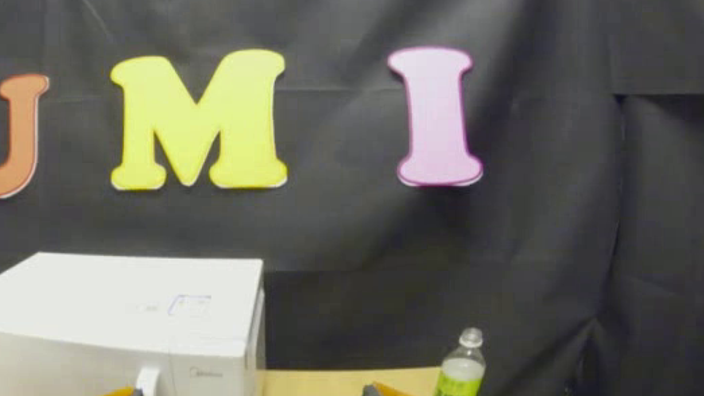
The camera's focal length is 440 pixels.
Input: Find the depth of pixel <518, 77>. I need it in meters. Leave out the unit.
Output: 0.849
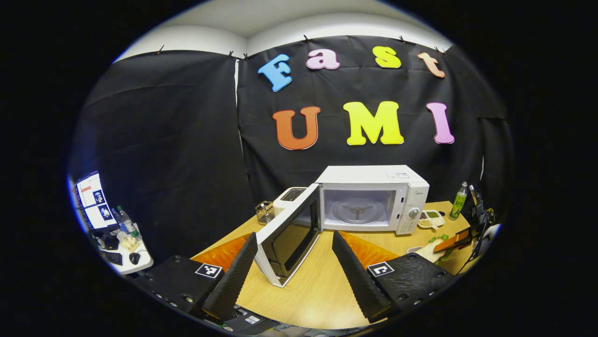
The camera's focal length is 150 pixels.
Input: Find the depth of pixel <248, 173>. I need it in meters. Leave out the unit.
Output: 0.983
